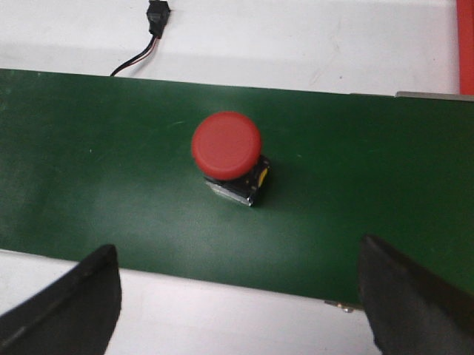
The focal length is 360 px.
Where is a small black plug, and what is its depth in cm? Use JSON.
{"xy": [155, 18], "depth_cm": 38.9}
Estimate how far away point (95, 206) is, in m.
0.268
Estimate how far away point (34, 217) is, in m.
0.270
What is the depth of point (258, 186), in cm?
23.6
